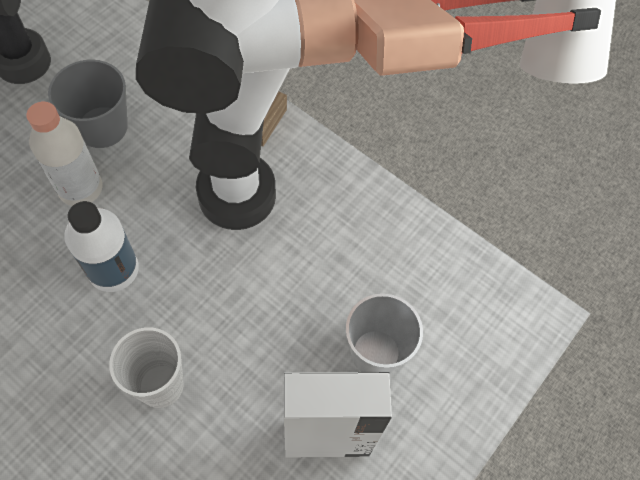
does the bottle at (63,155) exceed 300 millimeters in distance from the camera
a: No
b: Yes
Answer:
b
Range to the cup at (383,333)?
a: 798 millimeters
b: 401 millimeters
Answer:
a
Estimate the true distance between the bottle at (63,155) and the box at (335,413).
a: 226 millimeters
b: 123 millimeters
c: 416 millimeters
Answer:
c
